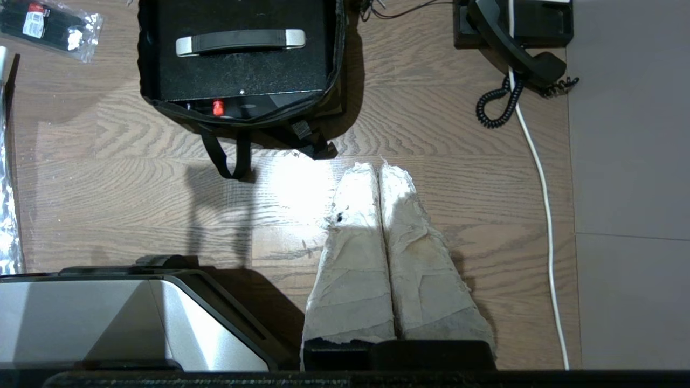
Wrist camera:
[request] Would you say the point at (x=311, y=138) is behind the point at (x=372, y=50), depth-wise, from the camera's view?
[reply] nope
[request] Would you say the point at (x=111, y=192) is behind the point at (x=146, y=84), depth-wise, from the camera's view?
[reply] yep
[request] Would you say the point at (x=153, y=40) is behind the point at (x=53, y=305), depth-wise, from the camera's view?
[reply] yep
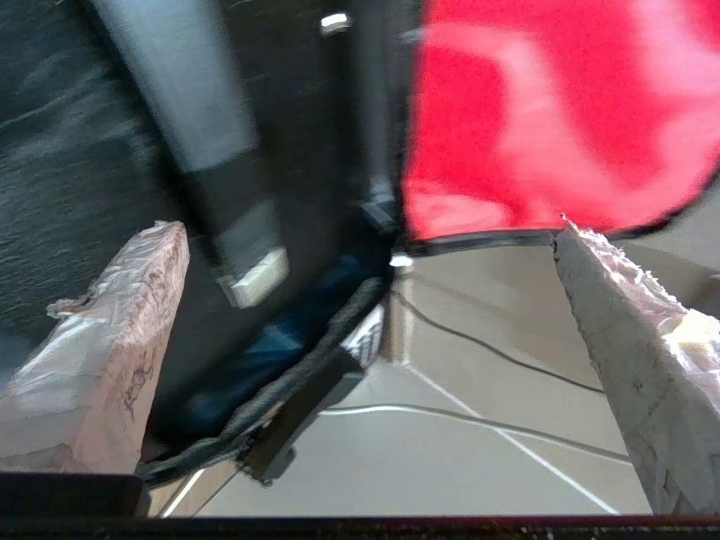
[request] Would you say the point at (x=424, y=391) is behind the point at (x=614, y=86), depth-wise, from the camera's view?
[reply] yep
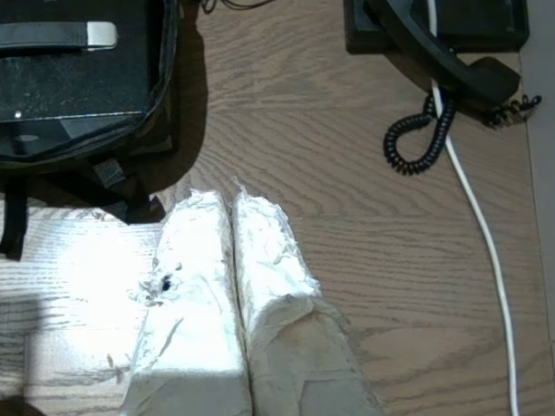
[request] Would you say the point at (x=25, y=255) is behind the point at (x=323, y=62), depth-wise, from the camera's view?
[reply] nope
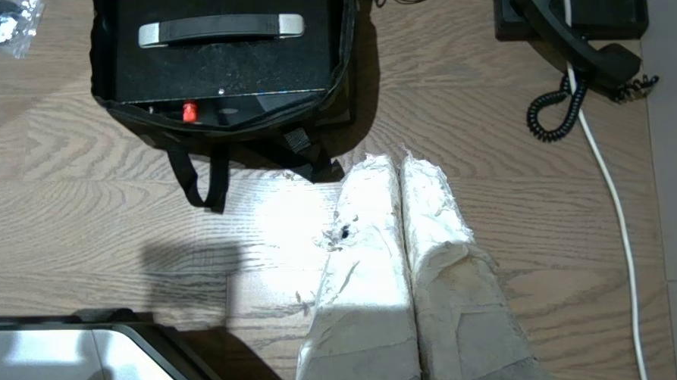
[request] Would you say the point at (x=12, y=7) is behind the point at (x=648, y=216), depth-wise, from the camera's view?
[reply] yep
